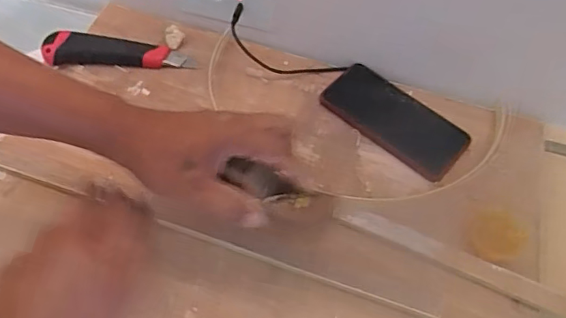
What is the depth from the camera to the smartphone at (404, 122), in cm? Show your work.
Edges: (335, 79), (455, 163)
Actual size across the view ≈ 15.8 cm
Apparent size = sqrt((455 - 335)^2 + (163 - 79)^2) = 146 px
Focal length ≈ 520 px
Distance from the camera = focal length * actual size / apparent size = 520 * 15.8 / 146 = 56.3 cm
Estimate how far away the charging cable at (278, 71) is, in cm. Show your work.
Edges: (236, 5), (344, 71)
Actual size across the view ≈ 14.4 cm
Apparent size = sqrt((344 - 236)^2 + (71 - 5)^2) = 127 px
Distance from the camera = focal length * actual size / apparent size = 520 * 14.4 / 127 = 59.0 cm
